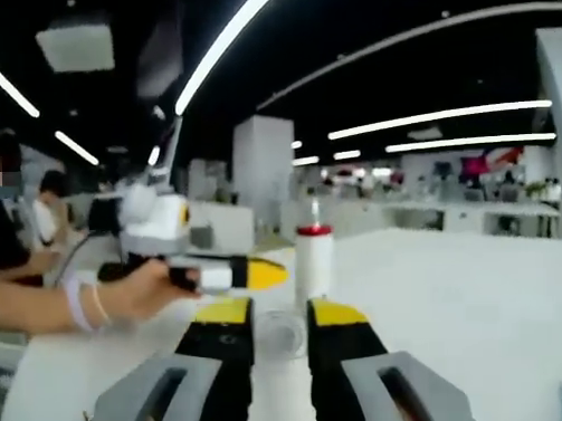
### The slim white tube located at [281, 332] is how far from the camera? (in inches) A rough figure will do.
11 inches

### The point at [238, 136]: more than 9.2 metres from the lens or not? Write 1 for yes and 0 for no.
0

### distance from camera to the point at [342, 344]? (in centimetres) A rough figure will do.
7 centimetres

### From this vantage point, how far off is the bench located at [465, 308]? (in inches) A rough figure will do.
10 inches

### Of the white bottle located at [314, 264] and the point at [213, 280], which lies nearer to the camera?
The point at [213, 280]

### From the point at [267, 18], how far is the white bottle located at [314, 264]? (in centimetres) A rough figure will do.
305 centimetres

